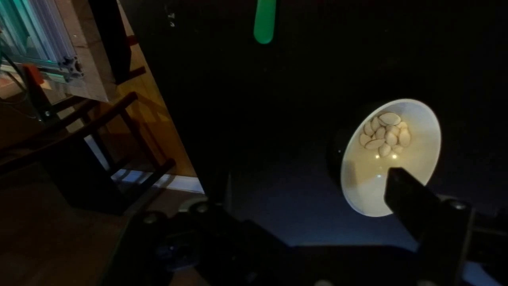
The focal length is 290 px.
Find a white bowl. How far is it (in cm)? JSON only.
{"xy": [364, 168], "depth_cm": 33.1}
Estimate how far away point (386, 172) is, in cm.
33.4
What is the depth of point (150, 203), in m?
1.803
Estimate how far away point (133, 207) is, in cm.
179.1
